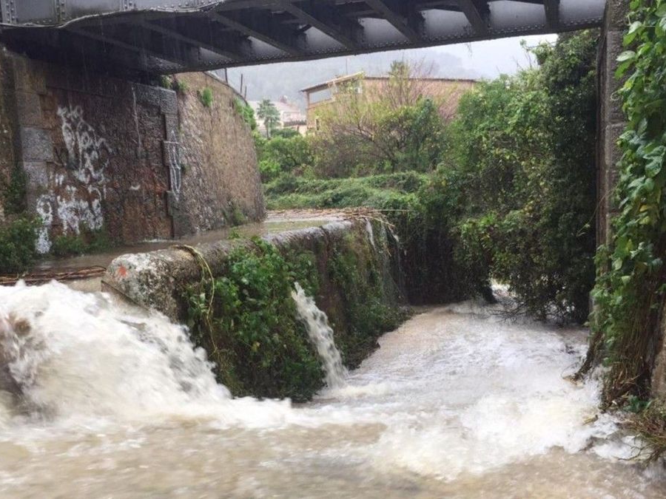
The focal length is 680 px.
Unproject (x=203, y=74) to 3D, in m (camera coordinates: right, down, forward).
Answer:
(-2.83, -3.82, 14.71)

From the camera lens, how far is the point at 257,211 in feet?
54.9

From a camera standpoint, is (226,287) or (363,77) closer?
(226,287)

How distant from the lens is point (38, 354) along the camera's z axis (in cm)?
424

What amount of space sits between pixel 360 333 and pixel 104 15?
5374 mm

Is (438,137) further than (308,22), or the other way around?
(438,137)

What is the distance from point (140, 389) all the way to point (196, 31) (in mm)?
6157

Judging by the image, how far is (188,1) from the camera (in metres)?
7.59

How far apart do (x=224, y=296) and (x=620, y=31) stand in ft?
14.1

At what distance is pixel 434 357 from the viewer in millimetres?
9248

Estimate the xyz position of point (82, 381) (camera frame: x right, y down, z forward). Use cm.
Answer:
(-158, 84, 422)

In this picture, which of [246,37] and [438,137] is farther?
[438,137]

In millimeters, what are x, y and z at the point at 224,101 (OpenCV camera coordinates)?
(-2598, -3543, 16183)

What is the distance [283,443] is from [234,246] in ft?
10.4

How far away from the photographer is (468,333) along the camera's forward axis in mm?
11343

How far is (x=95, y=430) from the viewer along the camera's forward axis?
3.77 metres

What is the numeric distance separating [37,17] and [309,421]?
247 inches

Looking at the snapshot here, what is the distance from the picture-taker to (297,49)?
967 centimetres

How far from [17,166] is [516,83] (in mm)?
11605

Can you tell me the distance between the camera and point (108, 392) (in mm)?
4263

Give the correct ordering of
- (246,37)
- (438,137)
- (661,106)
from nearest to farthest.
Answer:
(661,106) → (246,37) → (438,137)

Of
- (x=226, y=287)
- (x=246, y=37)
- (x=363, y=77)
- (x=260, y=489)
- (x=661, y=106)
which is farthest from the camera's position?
(x=363, y=77)

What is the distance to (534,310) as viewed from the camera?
11.9m
